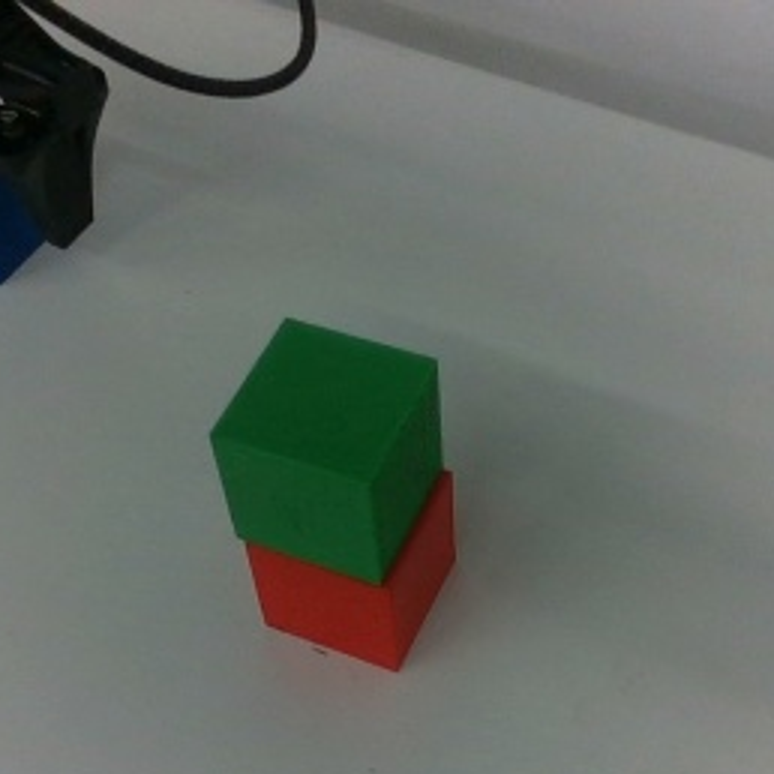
### How wide does the hand have to open to take the green cube in inches? Digits only.
2.7

### Camera-to-green cube range in inches? Digits only.
14.9

